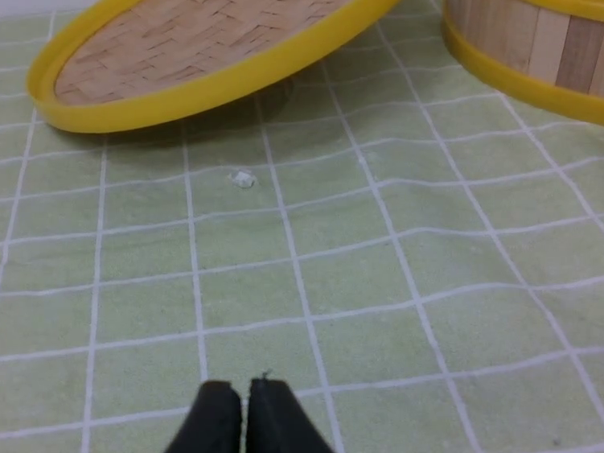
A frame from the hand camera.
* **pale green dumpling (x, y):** not visible
* **small white crumb pixel:** (243, 179)
* **lid visible:** yes
